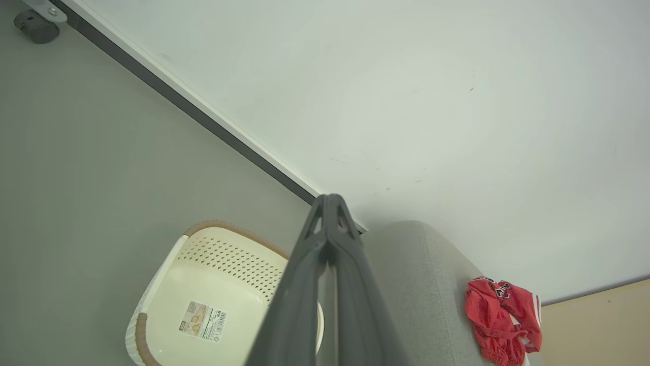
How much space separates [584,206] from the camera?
2.537 ft

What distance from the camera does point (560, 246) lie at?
0.93 metres

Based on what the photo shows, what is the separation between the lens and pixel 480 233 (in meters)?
0.91

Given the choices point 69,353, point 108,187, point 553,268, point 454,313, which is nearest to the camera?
point 69,353

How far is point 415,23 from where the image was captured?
1.578 feet

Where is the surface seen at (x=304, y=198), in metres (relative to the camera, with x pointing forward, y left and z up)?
(0.825, 0.075, -0.013)

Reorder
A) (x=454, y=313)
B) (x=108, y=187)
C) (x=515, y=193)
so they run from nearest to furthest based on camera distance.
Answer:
(x=108, y=187)
(x=454, y=313)
(x=515, y=193)

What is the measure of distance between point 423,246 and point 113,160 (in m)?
0.74

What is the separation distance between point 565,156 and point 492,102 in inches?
12.04

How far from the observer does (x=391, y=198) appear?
0.81 metres

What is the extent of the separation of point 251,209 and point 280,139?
211 millimetres

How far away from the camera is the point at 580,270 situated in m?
1.04

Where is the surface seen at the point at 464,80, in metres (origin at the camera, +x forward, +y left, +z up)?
(0.550, -0.318, 0.264)

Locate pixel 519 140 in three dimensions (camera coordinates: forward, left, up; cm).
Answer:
(64.0, -52.1, 14.7)

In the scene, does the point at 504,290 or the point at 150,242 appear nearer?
the point at 150,242

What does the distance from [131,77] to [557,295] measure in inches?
77.78

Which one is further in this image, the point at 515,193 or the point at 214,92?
the point at 515,193

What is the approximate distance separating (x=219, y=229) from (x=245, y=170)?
0.33 meters

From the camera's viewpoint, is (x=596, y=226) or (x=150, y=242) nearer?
(x=150, y=242)

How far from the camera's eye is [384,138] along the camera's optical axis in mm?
663

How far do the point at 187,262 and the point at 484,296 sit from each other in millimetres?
644

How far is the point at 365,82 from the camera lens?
56.7 centimetres

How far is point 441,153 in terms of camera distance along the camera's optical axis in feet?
2.25
